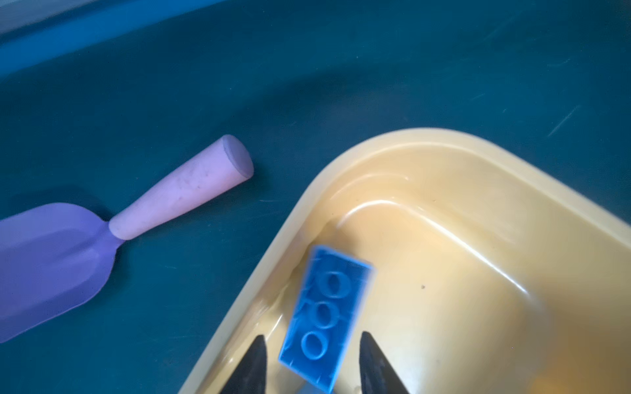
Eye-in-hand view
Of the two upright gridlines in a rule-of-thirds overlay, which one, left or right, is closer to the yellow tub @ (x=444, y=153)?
Right
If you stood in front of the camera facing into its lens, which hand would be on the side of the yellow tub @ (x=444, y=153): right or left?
Left
